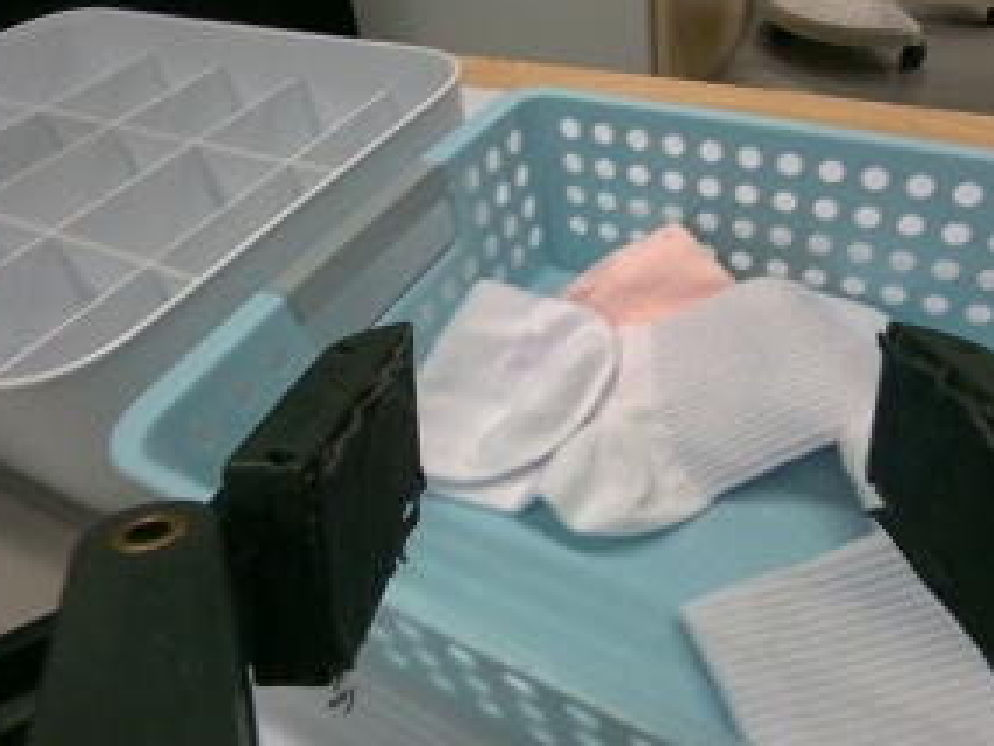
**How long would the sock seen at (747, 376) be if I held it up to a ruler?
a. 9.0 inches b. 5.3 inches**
b.

